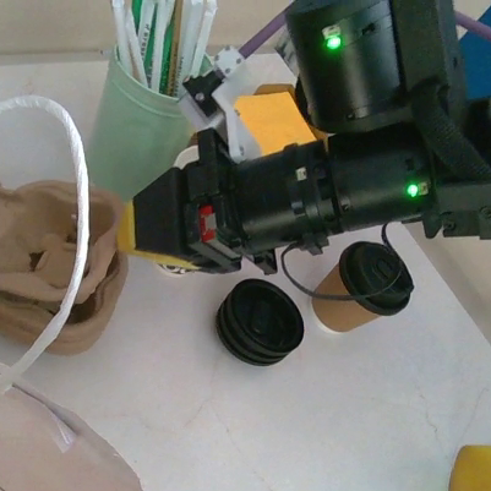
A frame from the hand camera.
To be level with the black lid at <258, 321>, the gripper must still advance 38 cm.
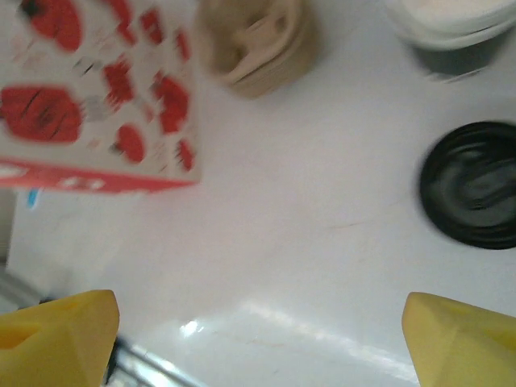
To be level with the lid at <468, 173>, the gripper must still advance 15 cm.
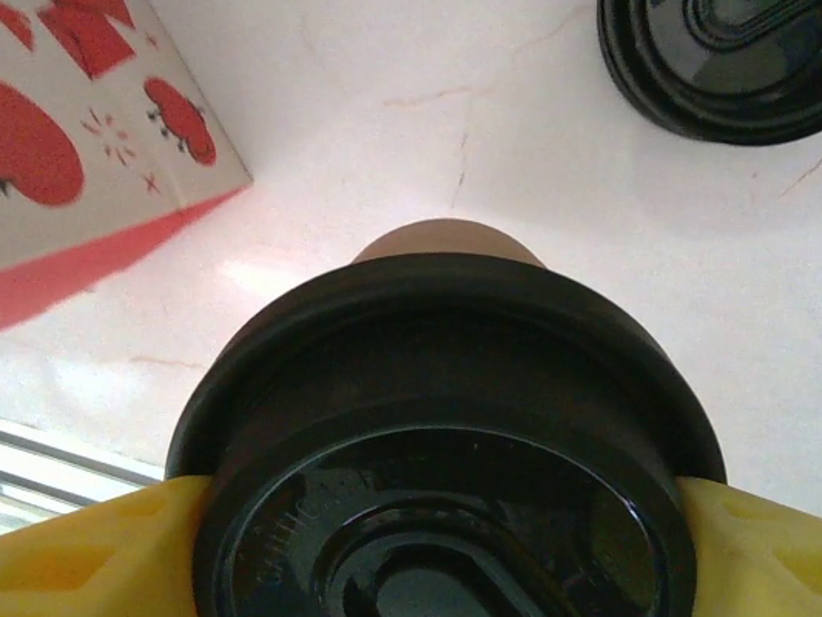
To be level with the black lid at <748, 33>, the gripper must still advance 14 cm.
